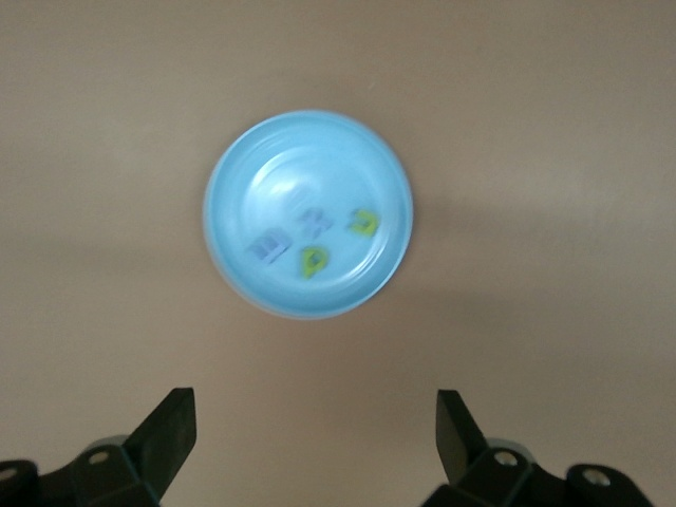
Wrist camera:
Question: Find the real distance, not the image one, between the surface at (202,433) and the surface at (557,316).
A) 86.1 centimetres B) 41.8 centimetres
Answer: B) 41.8 centimetres

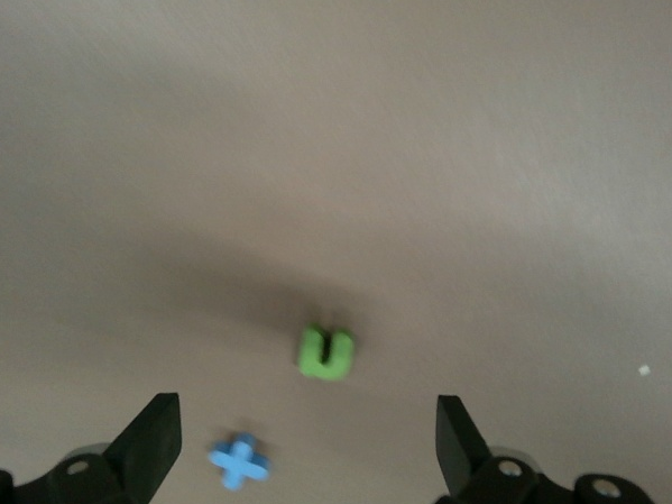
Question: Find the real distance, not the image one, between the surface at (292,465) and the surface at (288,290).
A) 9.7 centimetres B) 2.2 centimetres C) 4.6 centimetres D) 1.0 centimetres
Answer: A) 9.7 centimetres

